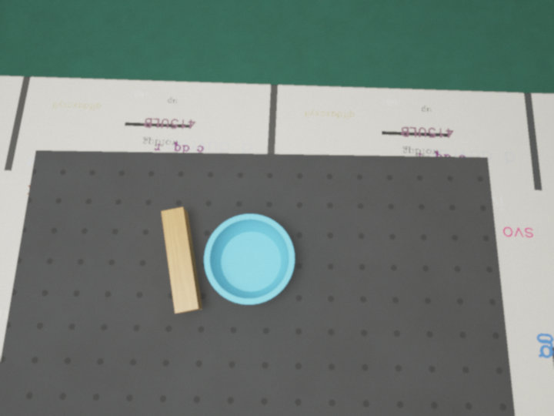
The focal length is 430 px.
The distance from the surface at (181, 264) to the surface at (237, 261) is 47 millimetres.
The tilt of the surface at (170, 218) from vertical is 90 deg.
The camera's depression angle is 76 deg.
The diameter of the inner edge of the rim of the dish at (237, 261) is 65 millimetres.
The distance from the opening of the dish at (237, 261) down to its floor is 20 millimetres.
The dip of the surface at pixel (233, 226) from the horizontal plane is 73 deg.
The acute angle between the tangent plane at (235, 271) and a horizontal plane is 0 deg.
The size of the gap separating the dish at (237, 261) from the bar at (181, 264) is 11 millimetres.
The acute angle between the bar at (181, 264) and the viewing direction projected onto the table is 9 deg.
